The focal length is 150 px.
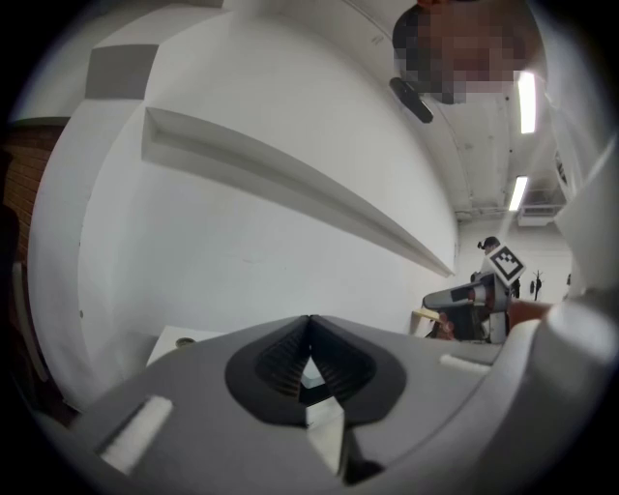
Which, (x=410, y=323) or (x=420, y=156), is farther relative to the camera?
(x=410, y=323)

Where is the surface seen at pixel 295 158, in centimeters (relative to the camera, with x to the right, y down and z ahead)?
(-6.1, -34.7, 52.1)

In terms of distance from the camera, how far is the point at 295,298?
710mm

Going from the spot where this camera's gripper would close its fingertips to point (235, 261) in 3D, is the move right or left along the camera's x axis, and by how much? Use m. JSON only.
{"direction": "left", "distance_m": 0.320}

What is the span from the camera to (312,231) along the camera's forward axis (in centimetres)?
76.1

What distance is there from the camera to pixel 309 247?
2.467 ft

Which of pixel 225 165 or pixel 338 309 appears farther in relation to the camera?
pixel 338 309

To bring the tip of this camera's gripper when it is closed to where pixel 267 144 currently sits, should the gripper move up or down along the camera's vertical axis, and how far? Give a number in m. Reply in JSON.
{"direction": "up", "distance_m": 0.427}

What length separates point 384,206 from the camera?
83.8cm

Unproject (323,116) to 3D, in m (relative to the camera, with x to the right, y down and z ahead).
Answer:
(0.063, -0.655, 0.592)

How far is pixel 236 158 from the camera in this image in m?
0.545

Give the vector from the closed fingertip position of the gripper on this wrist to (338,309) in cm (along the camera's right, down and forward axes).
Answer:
(16.2, 34.9, 75.5)

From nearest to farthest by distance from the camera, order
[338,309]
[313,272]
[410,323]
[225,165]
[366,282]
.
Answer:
[225,165] → [313,272] → [338,309] → [366,282] → [410,323]

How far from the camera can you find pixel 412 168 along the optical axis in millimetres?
1163

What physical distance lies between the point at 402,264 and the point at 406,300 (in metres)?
0.472

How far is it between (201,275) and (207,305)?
0.415 ft

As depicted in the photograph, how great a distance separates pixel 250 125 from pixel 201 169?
0.878ft

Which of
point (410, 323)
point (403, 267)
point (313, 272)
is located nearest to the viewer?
point (313, 272)

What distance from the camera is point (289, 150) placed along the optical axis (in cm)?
50.6

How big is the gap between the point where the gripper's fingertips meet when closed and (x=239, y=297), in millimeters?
579

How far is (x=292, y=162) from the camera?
55.6 cm

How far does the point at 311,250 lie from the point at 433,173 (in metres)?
2.381

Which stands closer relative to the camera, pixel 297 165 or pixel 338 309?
pixel 297 165

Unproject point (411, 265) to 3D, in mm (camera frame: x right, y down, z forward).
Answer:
(1141, 221, 1459)

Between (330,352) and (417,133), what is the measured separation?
8.511 ft

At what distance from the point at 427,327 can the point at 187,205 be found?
3549mm

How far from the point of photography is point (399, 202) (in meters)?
0.961
